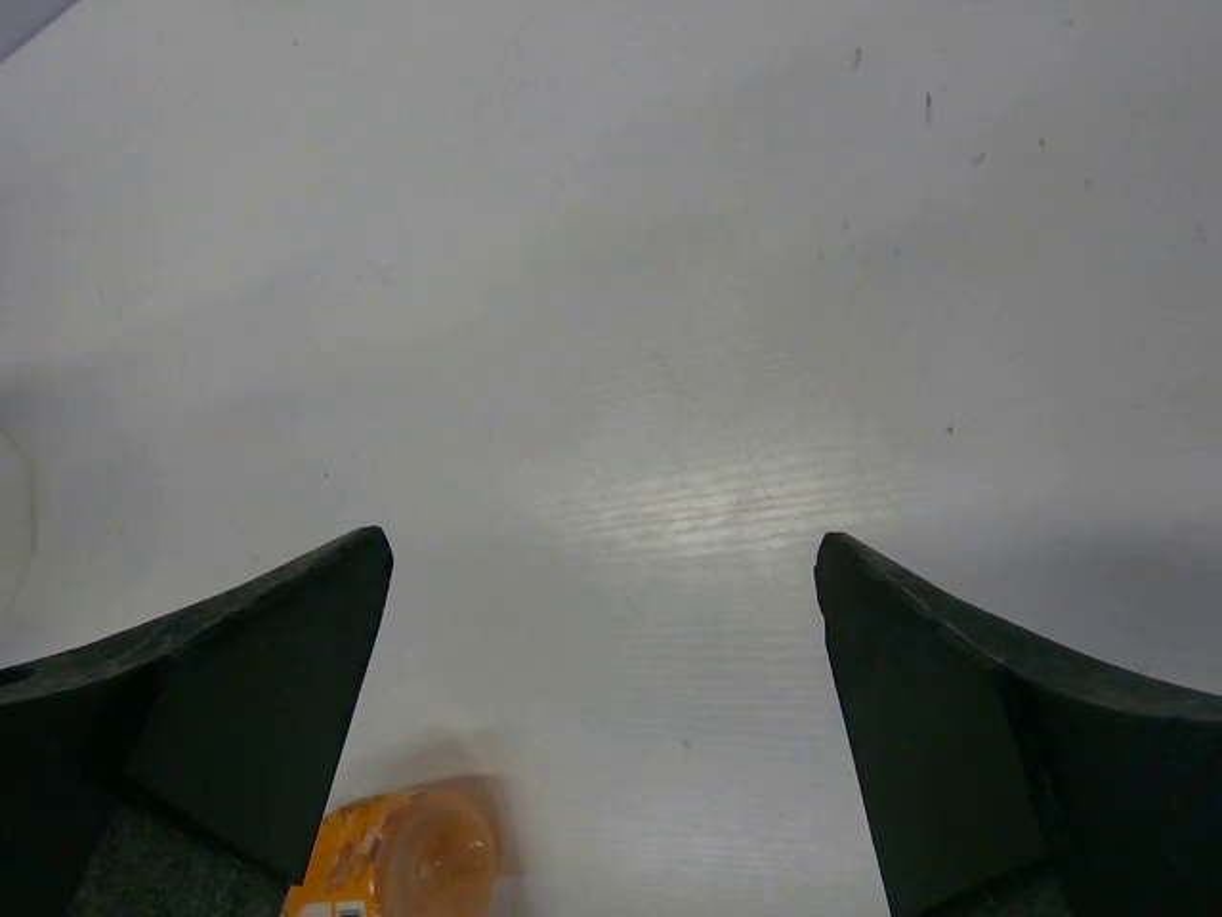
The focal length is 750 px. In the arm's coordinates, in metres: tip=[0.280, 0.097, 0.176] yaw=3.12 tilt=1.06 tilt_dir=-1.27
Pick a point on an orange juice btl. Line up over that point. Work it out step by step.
Orange juice btl: at (396, 854)
Spot straight below the gripper: (820, 542)
Error right in the image ≈ -0.158 m
Error up in the image ≈ -0.127 m
Image right, in the arm's axes = (cos(yaw), sin(yaw)) = (cos(3.12), sin(3.12)) = (-1.000, 0.022)
Image up, in the arm's axes = (-sin(yaw), cos(yaw)) = (-0.022, -1.000)
Move = error right × image right + error up × image up = -0.158 × (-1.000, 0.022) + (-0.127) × (-0.022, -1.000) = (0.161, 0.124) m
Target = tip + move = (0.280, 0.097) + (0.161, 0.124) = (0.441, 0.221) m
Length of the move = √(0.161² + 0.124²) = 0.203 m
Lined up to begin with (within 0.02 m)? 0.203 ≥ 0.02, so no
